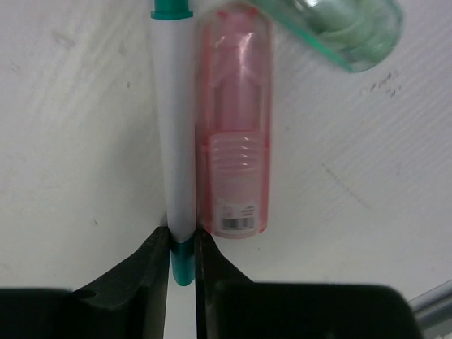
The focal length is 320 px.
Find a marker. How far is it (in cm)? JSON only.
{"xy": [173, 22], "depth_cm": 8.9}
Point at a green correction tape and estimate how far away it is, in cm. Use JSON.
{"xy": [355, 32], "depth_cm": 9.9}
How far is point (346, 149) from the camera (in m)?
0.124
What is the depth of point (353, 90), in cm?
11.0
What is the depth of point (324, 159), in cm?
12.6
